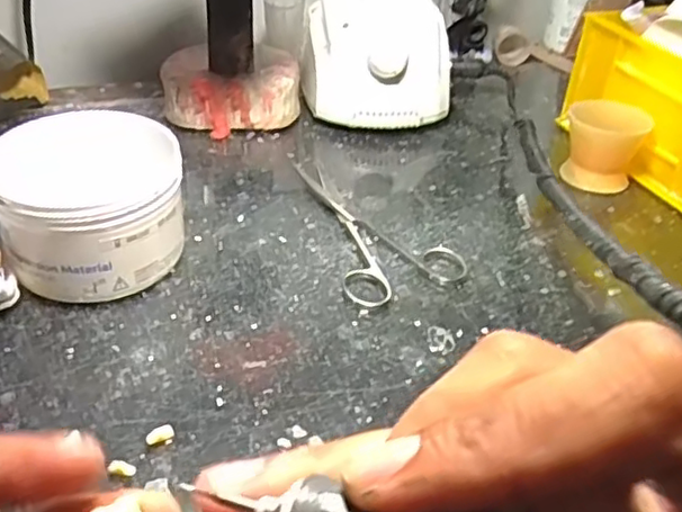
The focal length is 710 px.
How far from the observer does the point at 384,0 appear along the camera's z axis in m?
0.517

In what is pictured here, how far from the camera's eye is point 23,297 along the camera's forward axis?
34.5cm

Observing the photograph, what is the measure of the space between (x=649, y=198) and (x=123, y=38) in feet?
1.368

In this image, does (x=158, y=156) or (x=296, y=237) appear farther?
(x=296, y=237)

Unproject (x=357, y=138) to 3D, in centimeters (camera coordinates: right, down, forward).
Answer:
(1.2, -8.4, 50.4)

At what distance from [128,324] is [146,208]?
5.7 cm

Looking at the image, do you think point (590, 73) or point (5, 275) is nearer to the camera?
point (5, 275)

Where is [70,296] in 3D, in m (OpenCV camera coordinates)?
(-0.130, 0.020, 0.340)

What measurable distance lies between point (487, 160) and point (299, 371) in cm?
24.0

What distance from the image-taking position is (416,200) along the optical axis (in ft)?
1.468

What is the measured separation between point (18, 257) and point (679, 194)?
0.391m

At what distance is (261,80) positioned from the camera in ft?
1.606

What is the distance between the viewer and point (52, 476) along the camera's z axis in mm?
138

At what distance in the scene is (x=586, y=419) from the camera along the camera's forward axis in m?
0.101

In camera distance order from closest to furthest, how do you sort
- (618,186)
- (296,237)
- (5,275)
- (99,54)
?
(5,275)
(296,237)
(618,186)
(99,54)

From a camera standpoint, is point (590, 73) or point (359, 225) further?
point (590, 73)

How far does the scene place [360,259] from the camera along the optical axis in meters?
0.394

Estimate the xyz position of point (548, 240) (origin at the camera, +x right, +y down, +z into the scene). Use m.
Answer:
(0.122, -0.009, 0.416)

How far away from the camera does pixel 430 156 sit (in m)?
0.502

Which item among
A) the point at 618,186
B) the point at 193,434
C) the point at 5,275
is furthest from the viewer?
the point at 618,186

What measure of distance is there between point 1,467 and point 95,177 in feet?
0.707

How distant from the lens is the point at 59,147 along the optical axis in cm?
34.7

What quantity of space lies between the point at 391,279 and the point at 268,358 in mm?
87
